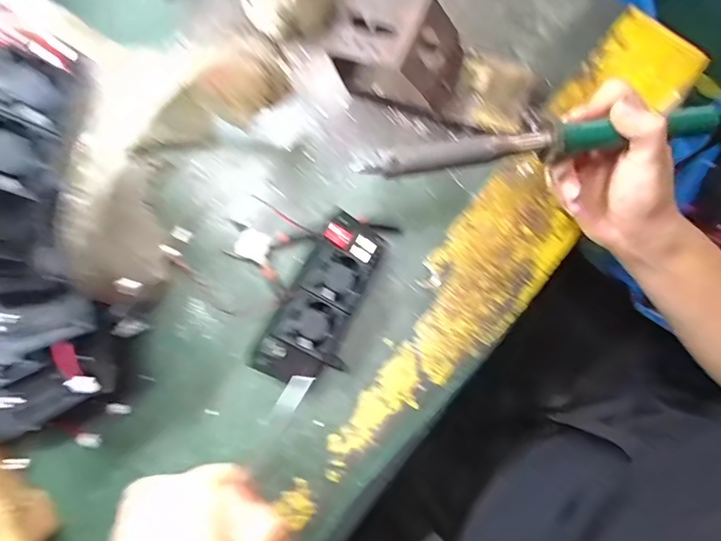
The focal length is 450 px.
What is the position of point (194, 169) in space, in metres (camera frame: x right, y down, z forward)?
(-0.151, -0.092, 0.409)

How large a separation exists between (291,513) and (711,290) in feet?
1.204

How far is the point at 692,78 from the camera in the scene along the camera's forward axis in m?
0.425

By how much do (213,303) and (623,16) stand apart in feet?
1.586

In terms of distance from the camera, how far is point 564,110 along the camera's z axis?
1.406 ft

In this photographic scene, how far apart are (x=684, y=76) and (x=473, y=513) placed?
1.521ft

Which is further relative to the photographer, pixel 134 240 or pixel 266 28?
pixel 266 28

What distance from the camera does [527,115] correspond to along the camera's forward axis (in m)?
0.421

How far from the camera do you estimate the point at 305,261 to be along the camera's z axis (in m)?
0.395

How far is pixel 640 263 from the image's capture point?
36.7cm

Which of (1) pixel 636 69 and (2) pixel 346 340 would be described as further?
(1) pixel 636 69

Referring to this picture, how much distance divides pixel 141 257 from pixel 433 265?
0.792ft

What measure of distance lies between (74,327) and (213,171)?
18.4cm

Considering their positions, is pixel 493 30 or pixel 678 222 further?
pixel 493 30

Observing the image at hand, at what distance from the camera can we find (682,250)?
0.343 metres

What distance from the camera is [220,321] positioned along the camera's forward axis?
1.247 feet

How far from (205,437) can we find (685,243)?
1.308 ft

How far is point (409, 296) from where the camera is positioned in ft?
1.278

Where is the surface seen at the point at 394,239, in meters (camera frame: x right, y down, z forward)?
(0.030, -0.028, 0.400)

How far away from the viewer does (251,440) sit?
1.189ft

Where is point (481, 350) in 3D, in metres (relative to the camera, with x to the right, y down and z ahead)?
(0.102, 0.067, 0.383)
